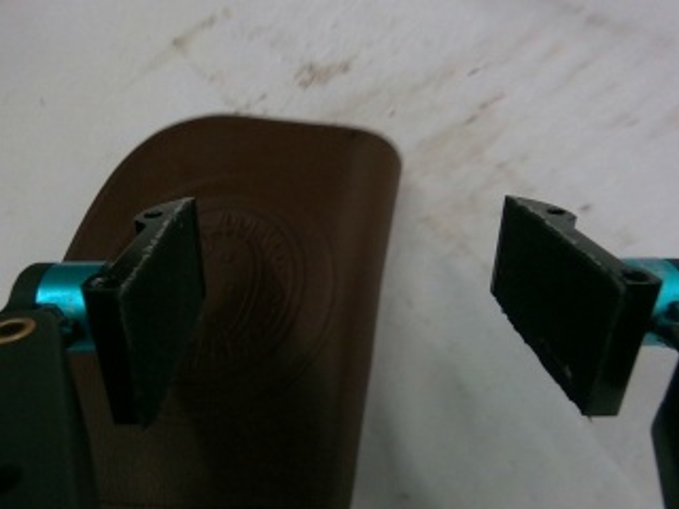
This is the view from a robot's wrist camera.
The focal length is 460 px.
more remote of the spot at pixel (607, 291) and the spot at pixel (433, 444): spot at pixel (433, 444)
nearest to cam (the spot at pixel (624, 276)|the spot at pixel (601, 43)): spot at pixel (624, 276)
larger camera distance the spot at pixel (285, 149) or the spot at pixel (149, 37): spot at pixel (149, 37)
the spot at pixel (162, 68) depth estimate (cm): 19.8
